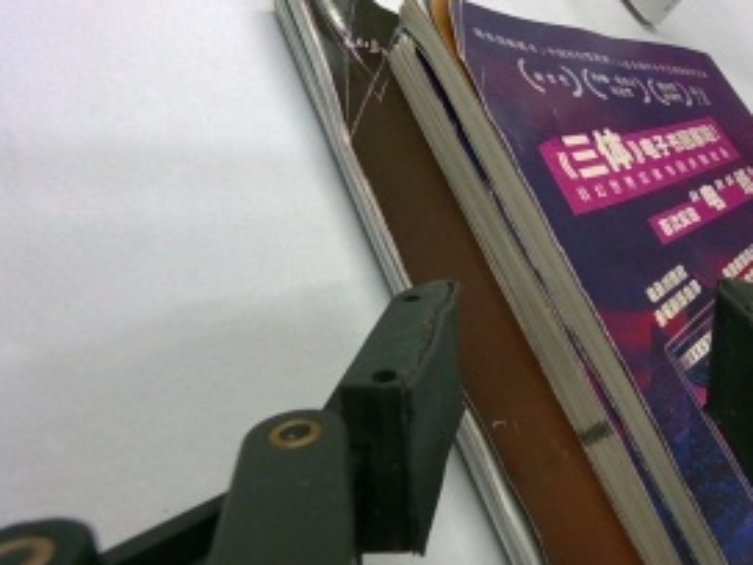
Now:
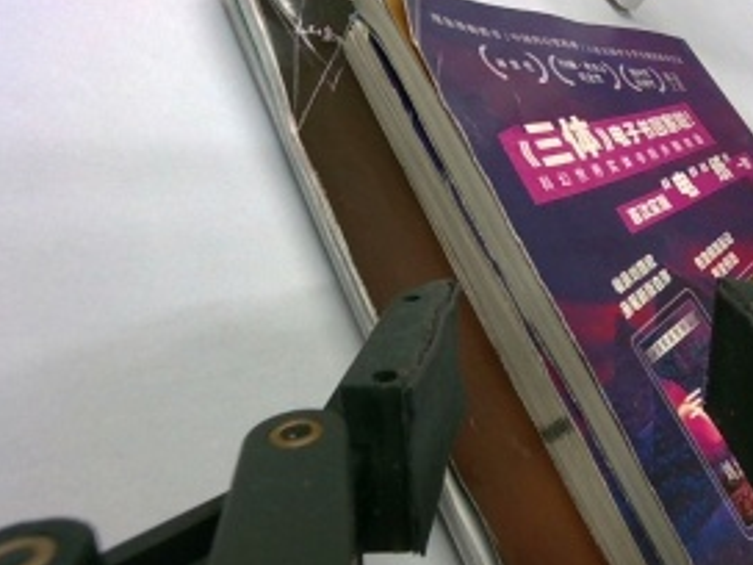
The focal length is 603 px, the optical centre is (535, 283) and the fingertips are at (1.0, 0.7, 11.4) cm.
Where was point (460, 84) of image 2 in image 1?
[503, 97]
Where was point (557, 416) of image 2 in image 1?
[596, 420]
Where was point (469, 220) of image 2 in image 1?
[511, 228]
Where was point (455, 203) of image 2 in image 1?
[498, 212]
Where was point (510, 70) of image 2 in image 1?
[547, 84]
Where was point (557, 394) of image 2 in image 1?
[597, 399]
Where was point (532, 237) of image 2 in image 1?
[573, 246]
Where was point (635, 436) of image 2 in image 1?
[672, 441]
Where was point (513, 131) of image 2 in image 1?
[552, 143]
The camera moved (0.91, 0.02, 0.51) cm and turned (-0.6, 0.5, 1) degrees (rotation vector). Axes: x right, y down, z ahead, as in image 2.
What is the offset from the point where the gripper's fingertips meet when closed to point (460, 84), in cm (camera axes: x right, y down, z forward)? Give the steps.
Match in image 1: (503, 97)
Lens distortion: small
Corrected for the turn = (503, 97) rotated by (0.6, -0.5, -1) degrees = (494, 91)
Parallax in x = 494 - 460 = 34 px
Pixels from centre = 494 - 535 = -41 px
Depth = (focal length × move right - pixels from centre × move ahead) / parallax = (603 × 0.91 - (-41) × 0.51) / 34 = (548.73 - (-20.91)) / 34 = 569.64 / 34 = 16.8 cm
Right of the camera = (x - centre x) × depth / focal length = (460 - 535) × 16.8 / 603 = -2.1 cm
Down from the camera = (y - centre y) × depth / focal length = (84 - 283) × 16.8 / 603 = -5.5 cm
From the fingertips = (right, down, depth) - fingertips = (-2.1, -5.5, 16.8) - (1.0, 0.7, 11.4) = (-3.1, -6.2, 5.4) cm
Is that point where the fingertips would close? no
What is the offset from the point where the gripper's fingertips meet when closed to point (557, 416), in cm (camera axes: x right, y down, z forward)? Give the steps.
Match in image 1: (596, 420)
Lens distortion: small
Corrected for the turn = (596, 420) rotated by (0.6, -0.5, -1) degrees = (593, 412)
Parallax in x = 593 - 557 = 36 px
Pixels from centre = 593 - 535 = 58 px
Depth = (focal length × move right - pixels from centre × move ahead) / parallax = (603 × 0.91 - 58 × 0.51) / 36 = (548.73 - 29.58) / 36 = 519.15 / 36 = 14.4 cm
Right of the camera = (x - centre x) × depth / focal length = (557 - 535) × 14.4 / 603 = 0.5 cm
Down from the camera = (y - centre y) × depth / focal length = (416 - 283) × 14.4 / 603 = 3.2 cm
From the fingertips = (right, down, depth) - fingertips = (0.5, 3.2, 14.4) - (1.0, 0.7, 11.4) = (-0.5, 2.5, 3.0) cm
Is that point where the fingertips would close? no
